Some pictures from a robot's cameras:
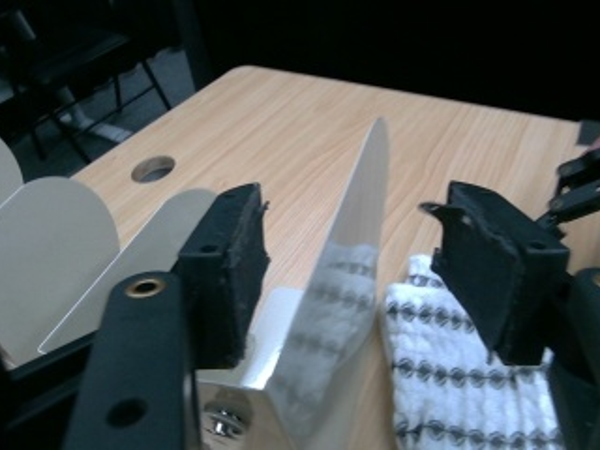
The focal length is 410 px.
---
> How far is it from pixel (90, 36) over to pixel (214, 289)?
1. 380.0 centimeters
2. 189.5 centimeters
2.
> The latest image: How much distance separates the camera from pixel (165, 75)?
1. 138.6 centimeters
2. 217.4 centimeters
2.
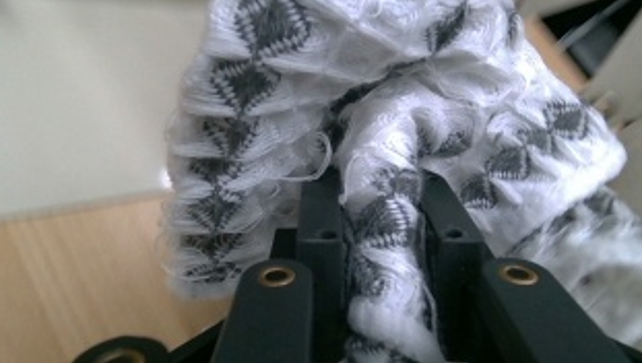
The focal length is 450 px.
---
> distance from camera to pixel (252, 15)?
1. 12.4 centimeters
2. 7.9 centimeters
2.
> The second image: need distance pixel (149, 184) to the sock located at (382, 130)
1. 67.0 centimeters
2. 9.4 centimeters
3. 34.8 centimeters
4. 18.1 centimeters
2.
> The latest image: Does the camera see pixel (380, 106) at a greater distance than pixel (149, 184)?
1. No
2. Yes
1.
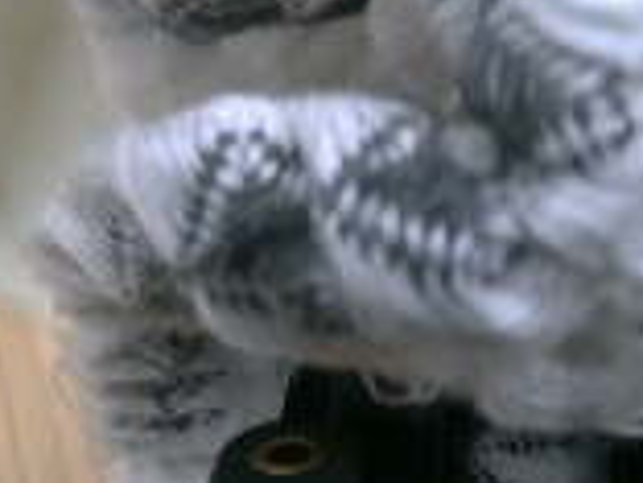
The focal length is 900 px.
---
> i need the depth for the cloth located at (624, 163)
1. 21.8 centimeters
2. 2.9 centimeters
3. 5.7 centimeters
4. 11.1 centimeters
3.
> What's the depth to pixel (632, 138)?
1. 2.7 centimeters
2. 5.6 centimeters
2.
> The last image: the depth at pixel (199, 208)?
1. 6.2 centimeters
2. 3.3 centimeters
1.
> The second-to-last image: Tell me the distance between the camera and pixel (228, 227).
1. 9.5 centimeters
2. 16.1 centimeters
1.
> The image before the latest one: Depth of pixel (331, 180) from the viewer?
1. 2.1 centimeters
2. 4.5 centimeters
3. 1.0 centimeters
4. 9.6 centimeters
4.
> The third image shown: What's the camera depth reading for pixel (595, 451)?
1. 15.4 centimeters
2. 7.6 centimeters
2.
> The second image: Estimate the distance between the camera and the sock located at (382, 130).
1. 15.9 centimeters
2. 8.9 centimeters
2.
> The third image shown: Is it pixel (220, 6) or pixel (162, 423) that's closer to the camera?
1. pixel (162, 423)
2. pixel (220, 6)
2.
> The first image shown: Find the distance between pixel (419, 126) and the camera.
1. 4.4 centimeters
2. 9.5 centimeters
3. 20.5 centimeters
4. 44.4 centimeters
4.
